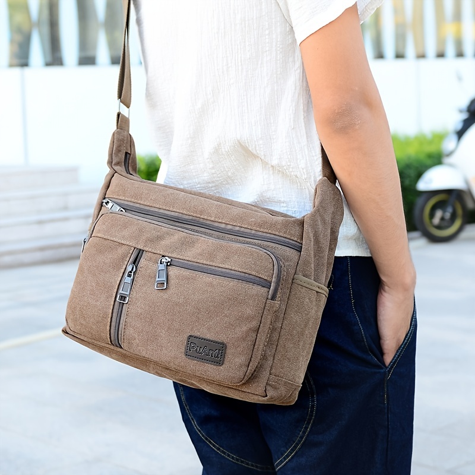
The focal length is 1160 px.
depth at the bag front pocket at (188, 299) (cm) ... 145
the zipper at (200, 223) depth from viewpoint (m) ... 1.50
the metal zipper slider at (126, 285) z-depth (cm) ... 149
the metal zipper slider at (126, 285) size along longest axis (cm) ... 5
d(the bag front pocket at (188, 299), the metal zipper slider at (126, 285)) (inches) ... 4
